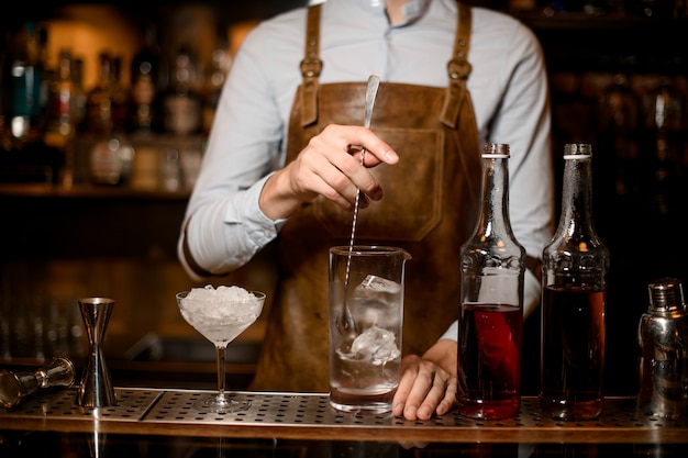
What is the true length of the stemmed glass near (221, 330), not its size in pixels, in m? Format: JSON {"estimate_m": 0.141}
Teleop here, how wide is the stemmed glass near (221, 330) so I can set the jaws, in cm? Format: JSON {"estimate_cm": 7.9}
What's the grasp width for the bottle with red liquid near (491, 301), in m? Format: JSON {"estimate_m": 0.065}
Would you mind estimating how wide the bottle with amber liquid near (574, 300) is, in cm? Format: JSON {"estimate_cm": 6.8}
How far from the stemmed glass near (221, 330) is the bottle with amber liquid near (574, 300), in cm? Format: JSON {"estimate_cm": 39.0}
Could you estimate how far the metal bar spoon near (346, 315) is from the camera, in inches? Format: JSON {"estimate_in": 57.0}
